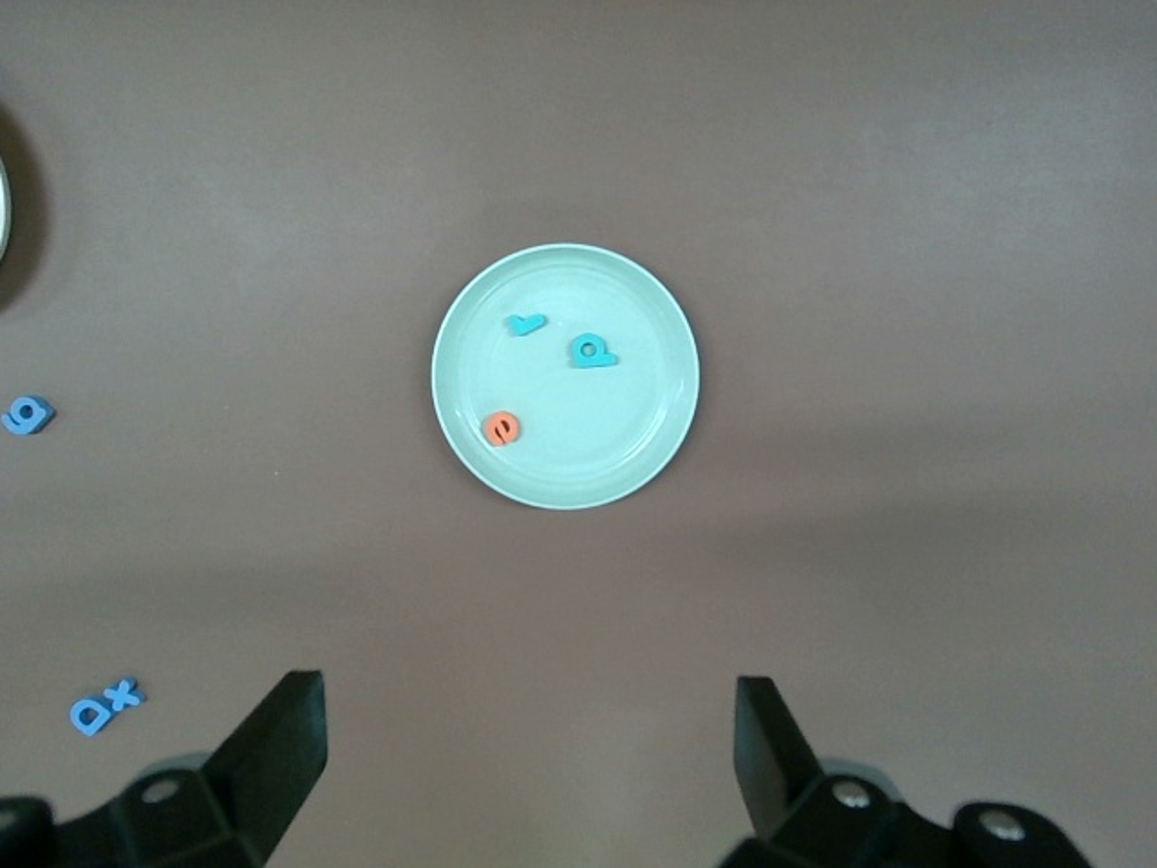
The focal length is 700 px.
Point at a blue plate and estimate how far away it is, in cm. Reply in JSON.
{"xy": [564, 339], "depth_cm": 53.2}
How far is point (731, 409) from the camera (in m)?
0.547
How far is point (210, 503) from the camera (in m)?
0.560
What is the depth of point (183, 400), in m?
0.544
